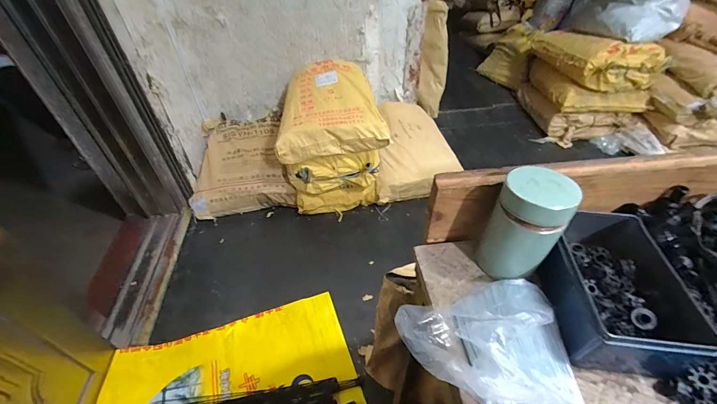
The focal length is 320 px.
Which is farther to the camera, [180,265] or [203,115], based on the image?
[203,115]

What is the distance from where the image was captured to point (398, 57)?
1772mm

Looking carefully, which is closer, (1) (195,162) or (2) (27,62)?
(2) (27,62)

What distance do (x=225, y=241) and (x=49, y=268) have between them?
0.558 meters

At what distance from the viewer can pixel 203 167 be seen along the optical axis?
1.569m

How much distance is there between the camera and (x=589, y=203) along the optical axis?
1.307 ft

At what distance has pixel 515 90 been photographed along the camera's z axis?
96.87 inches

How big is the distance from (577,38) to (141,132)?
2.281 metres

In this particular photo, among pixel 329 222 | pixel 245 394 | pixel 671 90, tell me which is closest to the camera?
pixel 245 394

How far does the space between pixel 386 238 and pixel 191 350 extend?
850 mm

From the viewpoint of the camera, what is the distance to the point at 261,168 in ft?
5.093

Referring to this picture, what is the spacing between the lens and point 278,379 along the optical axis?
3.341 feet

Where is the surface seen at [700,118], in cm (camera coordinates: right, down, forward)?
(166.6, -40.4, 158.2)

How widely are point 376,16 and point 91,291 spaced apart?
5.549 feet

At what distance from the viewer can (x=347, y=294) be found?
130.4 cm

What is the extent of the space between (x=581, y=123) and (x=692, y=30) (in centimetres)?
59.4

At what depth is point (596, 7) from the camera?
187.0cm

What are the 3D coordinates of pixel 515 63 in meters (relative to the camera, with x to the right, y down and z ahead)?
(1.183, -1.041, 2.450)

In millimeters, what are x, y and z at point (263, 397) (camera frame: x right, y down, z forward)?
(-287, 588, 980)

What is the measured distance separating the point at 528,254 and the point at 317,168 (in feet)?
3.733

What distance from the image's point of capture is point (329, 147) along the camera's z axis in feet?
4.342

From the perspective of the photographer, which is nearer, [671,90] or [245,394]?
[245,394]

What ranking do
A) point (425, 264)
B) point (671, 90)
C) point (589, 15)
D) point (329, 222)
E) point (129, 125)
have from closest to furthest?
point (425, 264)
point (129, 125)
point (329, 222)
point (671, 90)
point (589, 15)
